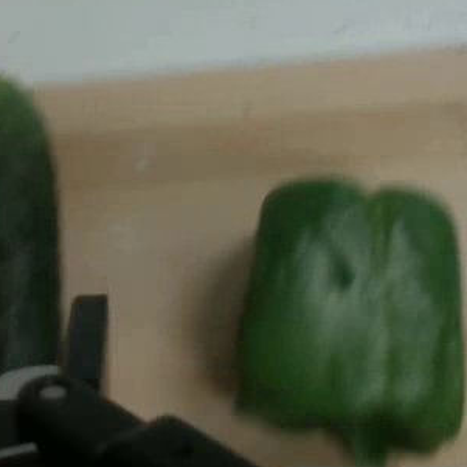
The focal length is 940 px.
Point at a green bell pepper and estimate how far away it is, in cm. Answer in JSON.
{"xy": [351, 337], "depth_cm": 25.8}
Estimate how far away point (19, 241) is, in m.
0.294
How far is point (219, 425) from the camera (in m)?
0.312
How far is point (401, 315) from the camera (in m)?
0.262
